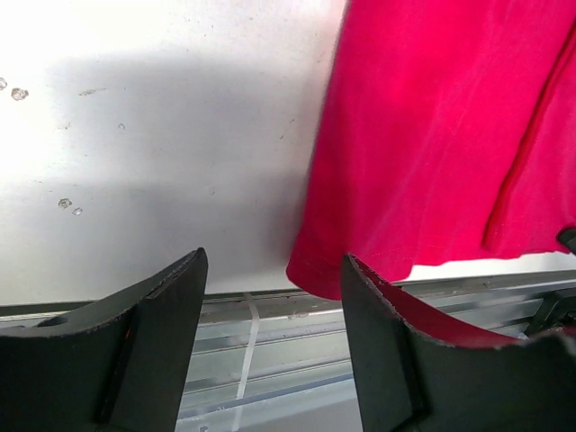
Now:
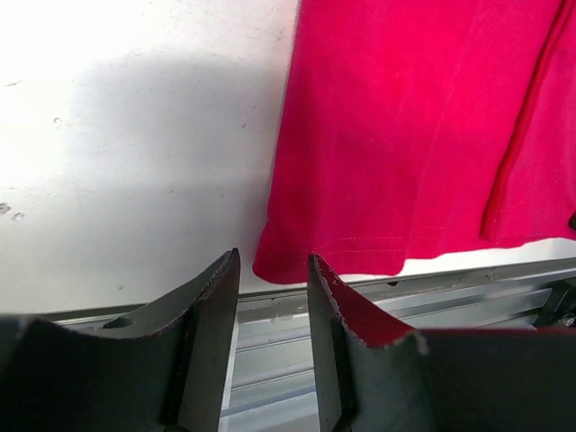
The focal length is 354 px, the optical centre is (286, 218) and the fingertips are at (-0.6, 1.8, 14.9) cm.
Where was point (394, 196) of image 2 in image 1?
[408, 207]
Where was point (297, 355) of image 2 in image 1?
[308, 351]
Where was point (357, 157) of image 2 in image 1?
[380, 172]
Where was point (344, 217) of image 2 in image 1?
[363, 224]
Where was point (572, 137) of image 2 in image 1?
[571, 158]
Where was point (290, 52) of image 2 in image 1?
[328, 74]
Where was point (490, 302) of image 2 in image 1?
[485, 309]
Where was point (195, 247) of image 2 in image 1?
[230, 248]
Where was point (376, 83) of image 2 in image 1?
[401, 105]
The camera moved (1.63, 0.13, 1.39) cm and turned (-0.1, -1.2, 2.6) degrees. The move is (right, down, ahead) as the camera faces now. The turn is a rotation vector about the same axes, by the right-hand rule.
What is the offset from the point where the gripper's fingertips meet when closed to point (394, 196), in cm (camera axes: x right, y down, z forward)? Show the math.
Match in image 1: (408, 207)
Lens distortion: small
Corrected for the turn = (408, 207) rotated by (0.1, 1.2, -2.6) degrees = (416, 201)
Shift in x = 416 - 394 = 22 px
Pixels from centre = 416 - 286 = 130 px
Depth = (focal length × move right - pixels from centre × move ahead) / shift = (354 × 1.63 - 130 × 1.39) / 22 = (577.02 - 180.7) / 22 = 396.32 / 22 = 18.0 cm
Right of the camera = (x - centre x) × depth / focal length = (394 - 286) × 18.0 / 354 = 5.5 cm
Down from the camera = (y - centre y) × depth / focal length = (196 - 218) × 18.0 / 354 = -1.1 cm
From the fingertips = (right, down, depth) - fingertips = (5.5, -1.1, 18.0) - (-0.6, 1.8, 14.9) = (6.1, -2.9, 3.1) cm
Is that point where the fingertips would close? no
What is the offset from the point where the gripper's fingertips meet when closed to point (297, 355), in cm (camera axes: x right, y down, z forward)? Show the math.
Match in image 1: (308, 351)
Lens distortion: small
Corrected for the turn = (308, 351) rotated by (0.1, 1.2, -2.6) degrees = (321, 349)
Shift in x = 321 - 297 = 24 px
Pixels from centre = 321 - 286 = 35 px
Depth = (focal length × move right - pixels from centre × move ahead) / shift = (354 × 1.63 - 35 × 1.39) / 24 = (577.02 - 48.65) / 24 = 528.37 / 24 = 22.0 cm
Right of the camera = (x - centre x) × depth / focal length = (297 - 286) × 22.0 / 354 = 0.7 cm
Down from the camera = (y - centre y) × depth / focal length = (355 - 218) × 22.0 / 354 = 8.5 cm
From the fingertips = (right, down, depth) - fingertips = (0.7, 8.5, 22.0) - (-0.6, 1.8, 14.9) = (1.3, 6.7, 7.1) cm
Is that point where the fingertips would close? no
